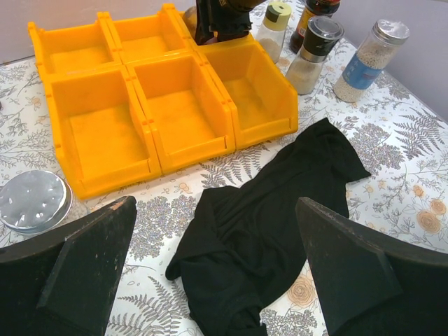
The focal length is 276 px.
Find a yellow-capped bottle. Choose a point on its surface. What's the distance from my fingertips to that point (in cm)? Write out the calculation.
Where the fingertips would meet: pixel (215, 204), depth ≈ 14.9 cm
Yellow-capped bottle: pixel (273, 29), depth ≈ 52.1 cm
Ahead = object depth − fingertip depth = 52.1 − 14.9 = 37.2 cm
Right of the fingertips ≈ 10.6 cm
Down from the fingertips ≈ -28.8 cm
Total distance = √(ahead² + right² + down²) = √(37.2² + 10.6² + (-28.8)²) = 48.2 cm
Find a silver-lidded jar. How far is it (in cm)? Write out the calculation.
Location: (370, 59)
Edges: (357, 49), (382, 69)
Apparent size = √((382 − 357)² + (69 − 49)²) = 32 px
Real size ≈ 5.7 cm
Depth = focal length × real size / apparent size = 276 × 5.7 / 32 = 49.2 cm
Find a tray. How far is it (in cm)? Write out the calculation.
Location: (105, 140)
Edges: (49, 112), (272, 63)
Apparent size = √((272 − 49)² + (112 − 63)²) = 228 px
Real size ≈ 35.7 cm
Depth = focal length × real size / apparent size = 276 × 35.7 / 228 = 43.2 cm
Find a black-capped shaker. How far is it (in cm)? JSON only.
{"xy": [313, 53], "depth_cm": 47.7}
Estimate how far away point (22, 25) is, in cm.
49.6
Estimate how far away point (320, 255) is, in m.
0.116
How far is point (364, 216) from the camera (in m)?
0.438
